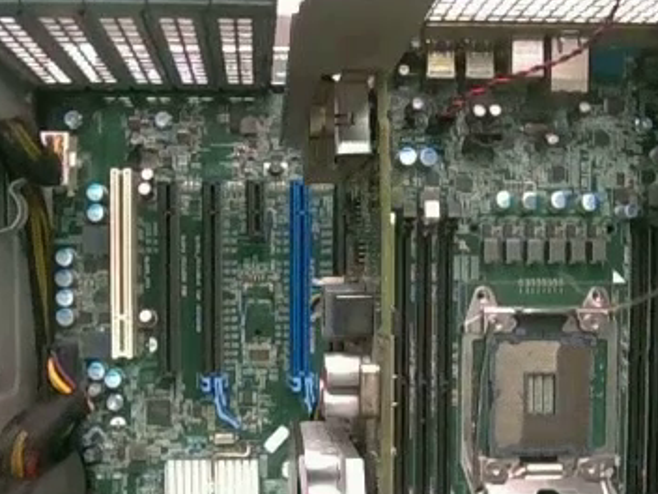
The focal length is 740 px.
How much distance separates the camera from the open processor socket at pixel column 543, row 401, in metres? ~0.356 metres
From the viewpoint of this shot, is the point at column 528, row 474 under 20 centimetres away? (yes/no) no
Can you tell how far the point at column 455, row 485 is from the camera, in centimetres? ~35.0 centimetres
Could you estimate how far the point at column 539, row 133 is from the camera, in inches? ~14.3 inches
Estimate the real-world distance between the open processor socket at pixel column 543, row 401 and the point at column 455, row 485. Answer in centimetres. ~5.9 centimetres
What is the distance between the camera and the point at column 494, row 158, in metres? ~0.361 metres
